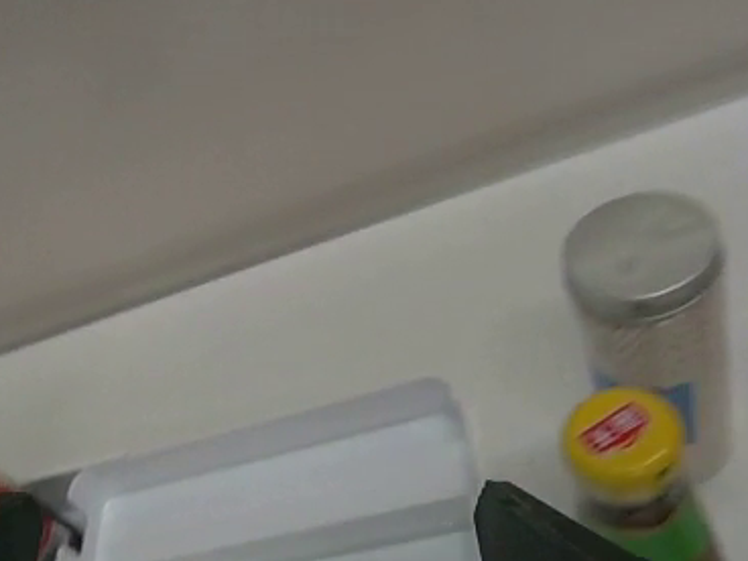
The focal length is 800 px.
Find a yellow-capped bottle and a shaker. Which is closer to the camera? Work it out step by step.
Yellow-capped bottle: at (625, 435), depth ≈ 22.5 cm
Shaker: at (647, 253), depth ≈ 30.6 cm
Depths: 22.5 < 30.6
Closer: yellow-capped bottle
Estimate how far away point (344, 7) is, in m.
0.51
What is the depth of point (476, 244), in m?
0.56
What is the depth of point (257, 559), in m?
0.48
